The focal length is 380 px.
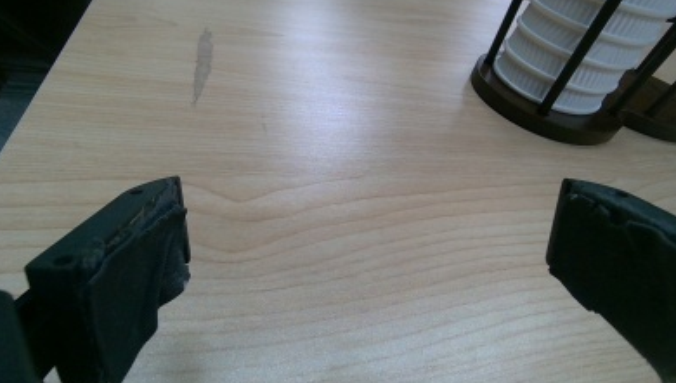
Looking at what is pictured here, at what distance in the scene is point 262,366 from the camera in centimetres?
11.3

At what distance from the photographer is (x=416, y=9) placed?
378 millimetres

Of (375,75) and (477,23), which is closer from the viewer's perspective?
(375,75)

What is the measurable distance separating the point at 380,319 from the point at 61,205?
0.124 m

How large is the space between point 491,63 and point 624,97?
0.296 feet

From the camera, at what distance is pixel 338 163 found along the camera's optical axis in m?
0.185

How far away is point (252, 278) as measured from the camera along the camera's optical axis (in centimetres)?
13.2

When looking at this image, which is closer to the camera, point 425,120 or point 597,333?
point 597,333

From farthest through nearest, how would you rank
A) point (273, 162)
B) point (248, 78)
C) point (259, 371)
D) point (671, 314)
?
1. point (248, 78)
2. point (273, 162)
3. point (259, 371)
4. point (671, 314)

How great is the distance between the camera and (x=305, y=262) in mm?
141

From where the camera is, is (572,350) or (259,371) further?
(572,350)

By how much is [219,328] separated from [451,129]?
175 millimetres

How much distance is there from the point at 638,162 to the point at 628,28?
0.090 m

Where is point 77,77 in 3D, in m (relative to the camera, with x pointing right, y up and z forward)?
(-0.136, 0.059, 0.190)

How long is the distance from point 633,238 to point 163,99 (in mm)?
197

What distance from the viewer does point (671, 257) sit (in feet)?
0.210

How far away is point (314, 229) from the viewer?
0.503ft

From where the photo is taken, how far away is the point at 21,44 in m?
1.060

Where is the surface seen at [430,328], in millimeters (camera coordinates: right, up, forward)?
(33, -48, 133)

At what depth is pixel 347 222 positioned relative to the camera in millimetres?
160

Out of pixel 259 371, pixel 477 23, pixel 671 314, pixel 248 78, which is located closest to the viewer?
pixel 671 314

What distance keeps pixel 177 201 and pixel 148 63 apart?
0.168m

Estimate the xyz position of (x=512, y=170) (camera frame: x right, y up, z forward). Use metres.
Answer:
(0.098, 0.012, 0.213)
